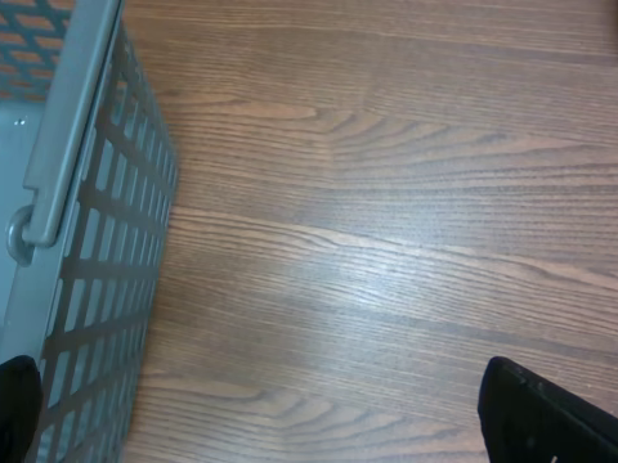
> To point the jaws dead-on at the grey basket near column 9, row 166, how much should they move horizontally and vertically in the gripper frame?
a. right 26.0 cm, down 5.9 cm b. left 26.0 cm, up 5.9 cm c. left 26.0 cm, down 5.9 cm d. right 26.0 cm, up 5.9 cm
c. left 26.0 cm, down 5.9 cm
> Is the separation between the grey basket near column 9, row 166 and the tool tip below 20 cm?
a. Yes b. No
b. No
